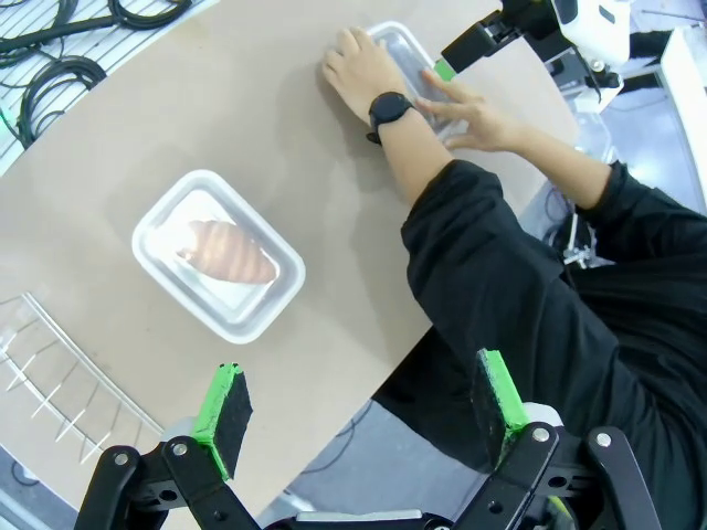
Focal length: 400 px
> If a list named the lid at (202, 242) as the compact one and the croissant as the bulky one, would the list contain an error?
yes
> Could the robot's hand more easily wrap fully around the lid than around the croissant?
no
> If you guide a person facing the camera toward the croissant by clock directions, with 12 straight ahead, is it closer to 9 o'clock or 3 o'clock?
3 o'clock
